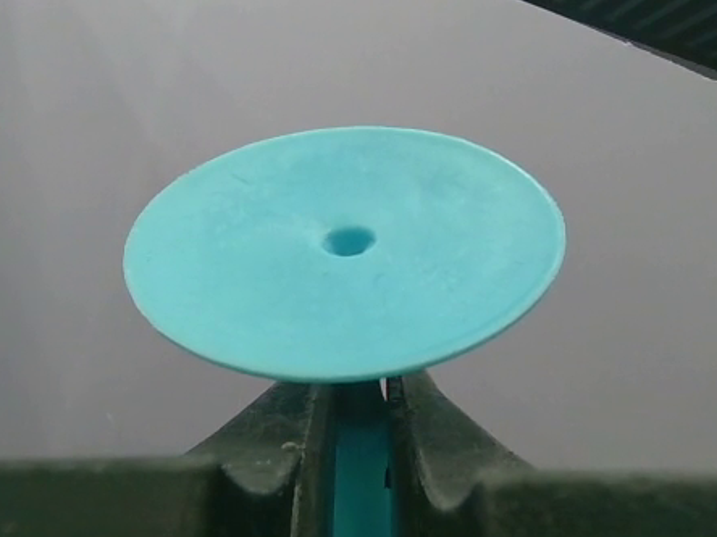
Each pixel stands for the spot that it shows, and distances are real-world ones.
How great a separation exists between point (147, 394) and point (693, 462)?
58.6 cm

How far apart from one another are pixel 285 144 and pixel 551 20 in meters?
0.556

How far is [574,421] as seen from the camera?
66.3cm

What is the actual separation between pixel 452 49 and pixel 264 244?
0.548 m

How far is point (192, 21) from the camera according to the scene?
603 millimetres

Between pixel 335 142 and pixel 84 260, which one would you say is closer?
pixel 335 142

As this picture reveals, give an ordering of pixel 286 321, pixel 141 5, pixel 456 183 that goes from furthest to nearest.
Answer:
pixel 141 5 → pixel 456 183 → pixel 286 321

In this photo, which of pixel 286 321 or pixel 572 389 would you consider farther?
pixel 572 389

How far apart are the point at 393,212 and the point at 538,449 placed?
1.998 feet

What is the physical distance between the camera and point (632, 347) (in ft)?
2.149

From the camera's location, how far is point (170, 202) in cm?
12.4

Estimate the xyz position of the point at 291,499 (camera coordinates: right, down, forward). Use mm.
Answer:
(-7, 23, 62)

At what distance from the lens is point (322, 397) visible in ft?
0.337

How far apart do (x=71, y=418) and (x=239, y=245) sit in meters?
0.628

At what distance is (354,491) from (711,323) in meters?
0.655

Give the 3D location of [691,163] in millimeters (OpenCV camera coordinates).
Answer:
(339, -107, 633)

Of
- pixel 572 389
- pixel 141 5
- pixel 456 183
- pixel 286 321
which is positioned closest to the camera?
pixel 286 321

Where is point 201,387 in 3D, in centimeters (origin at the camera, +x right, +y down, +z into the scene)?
(-16.1, 12.2, 65.0)

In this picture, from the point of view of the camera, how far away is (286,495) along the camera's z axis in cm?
5.9

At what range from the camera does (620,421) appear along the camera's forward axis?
2.182ft

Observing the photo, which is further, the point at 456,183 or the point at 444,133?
the point at 444,133

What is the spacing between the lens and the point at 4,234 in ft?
2.065

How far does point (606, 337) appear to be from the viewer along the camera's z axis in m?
0.652
